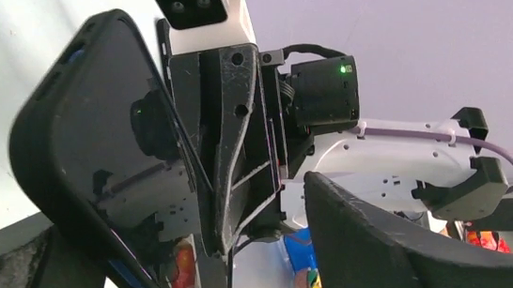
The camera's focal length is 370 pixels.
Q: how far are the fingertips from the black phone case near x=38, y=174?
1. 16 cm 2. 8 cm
2.
